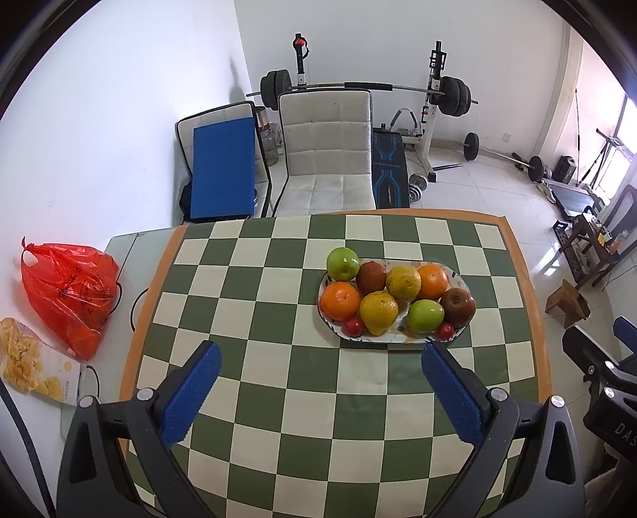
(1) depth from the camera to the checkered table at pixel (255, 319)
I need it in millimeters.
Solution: Approximately 428 millimeters.
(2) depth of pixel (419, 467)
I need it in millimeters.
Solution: Approximately 265 millimeters.
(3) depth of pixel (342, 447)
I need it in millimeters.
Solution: Approximately 300 millimeters.
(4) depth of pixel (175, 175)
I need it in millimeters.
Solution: Approximately 962 millimeters.
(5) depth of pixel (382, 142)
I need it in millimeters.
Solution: Approximately 1668 millimeters.
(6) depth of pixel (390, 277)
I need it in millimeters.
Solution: Approximately 373 millimeters.
